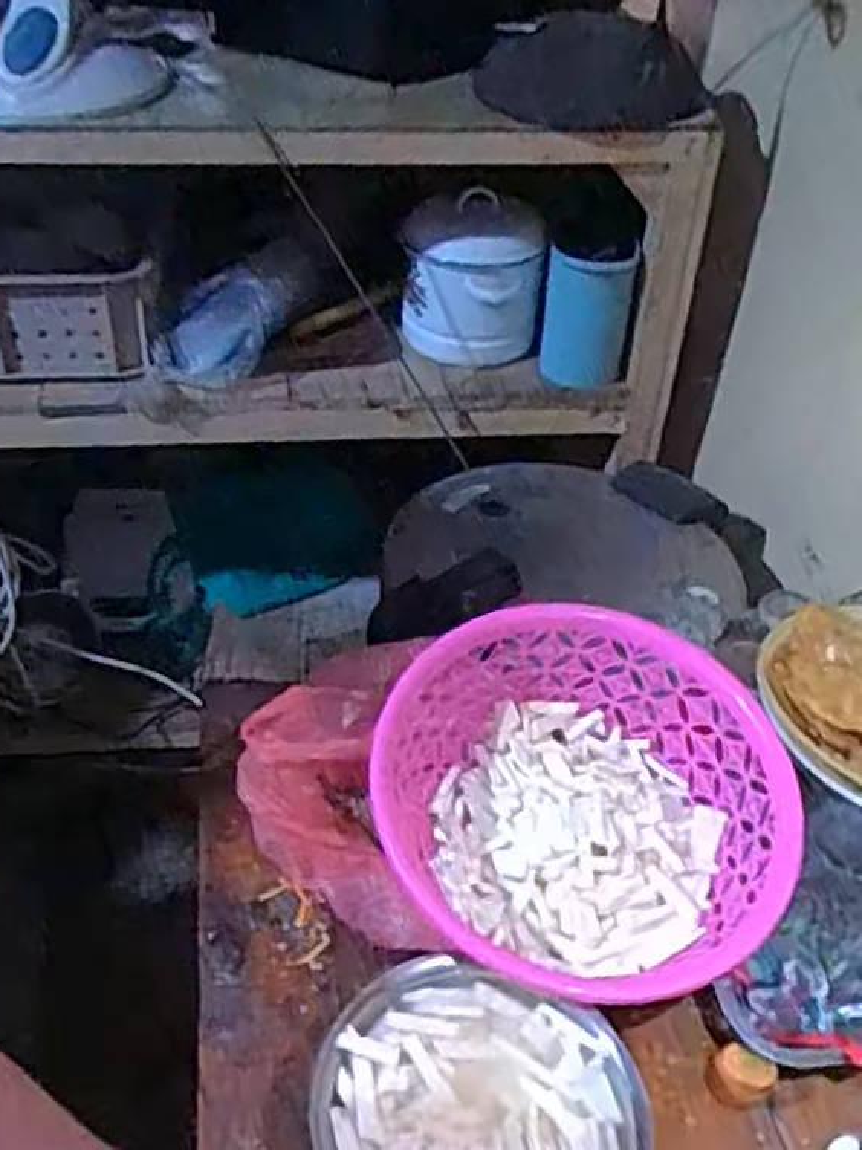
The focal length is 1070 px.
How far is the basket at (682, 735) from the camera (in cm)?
69.2
